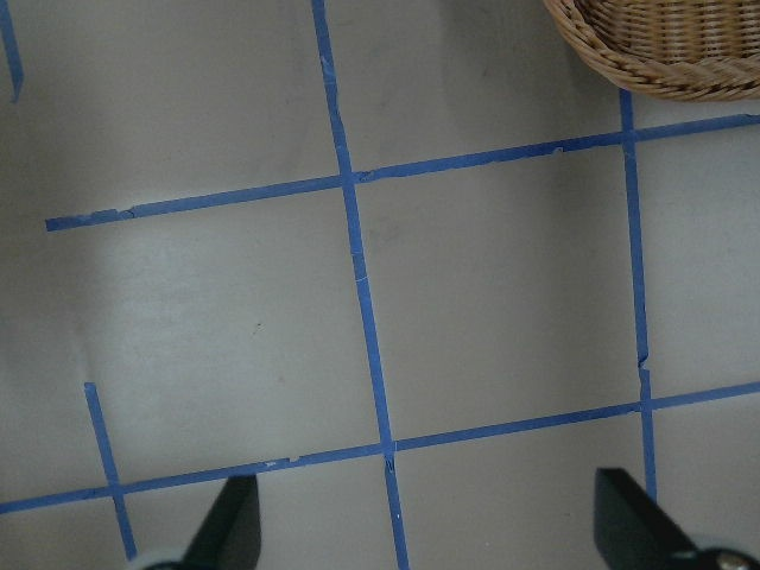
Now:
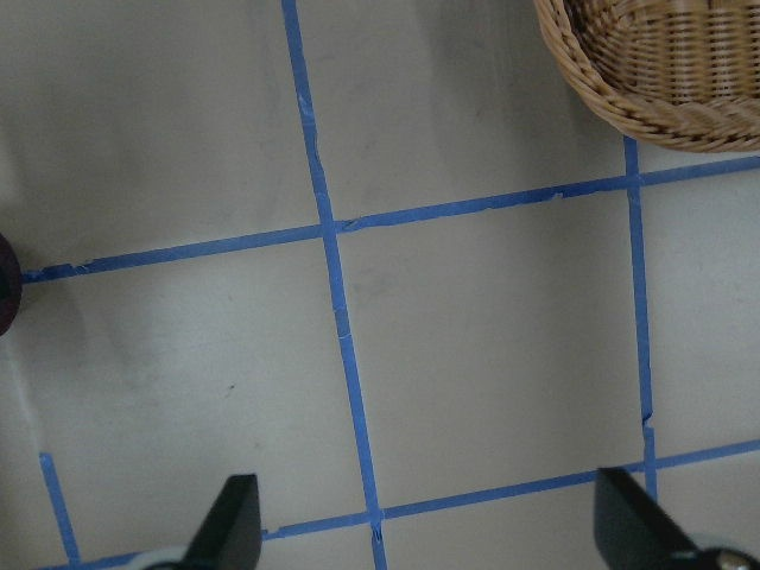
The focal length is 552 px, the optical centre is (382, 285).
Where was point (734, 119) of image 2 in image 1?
[720, 74]
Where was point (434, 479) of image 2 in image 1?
[442, 414]
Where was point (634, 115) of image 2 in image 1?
[625, 67]
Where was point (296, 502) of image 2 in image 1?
[315, 434]
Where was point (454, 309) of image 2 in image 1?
[462, 255]
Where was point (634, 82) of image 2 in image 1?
[628, 43]
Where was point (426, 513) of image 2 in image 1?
[436, 447]
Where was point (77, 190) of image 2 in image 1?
[123, 142]
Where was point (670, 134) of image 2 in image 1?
[658, 85]
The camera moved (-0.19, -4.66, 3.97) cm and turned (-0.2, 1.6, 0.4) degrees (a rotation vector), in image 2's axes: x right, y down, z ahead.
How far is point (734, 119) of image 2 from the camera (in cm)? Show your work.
Same point in image 1: (720, 74)
Lens distortion: small
Without the rotation = (720, 74) rotated by (0.2, -1.6, -0.4) degrees = (698, 73)
Shift in y = 73 - 119 = -46 px
Pixels from centre = 73 - 285 = -212 px
Depth = (focal length * move down - pixels from centre * move ahead) / shift = (552 * (-4.66) - (-212) * 3.97) / (-46) = (-2572.32 - (-841.64)) / (-46) = -1730.68 / (-46) = 37.6 cm
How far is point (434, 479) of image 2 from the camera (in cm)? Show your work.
Same point in image 1: (442, 414)
Lens distortion: small
Without the rotation = (442, 414) rotated by (0.2, -1.6, -0.4) degrees = (427, 411)
Shift in y = 411 - 479 = -68 px
Pixels from centre = 411 - 285 = 126 px
Depth = (focal length * move down - pixels from centre * move ahead) / shift = (552 * (-4.66) - 126 * 3.97) / (-68) = (-2572.32 - 500.22) / (-68) = -3072.54 / (-68) = 45.2 cm
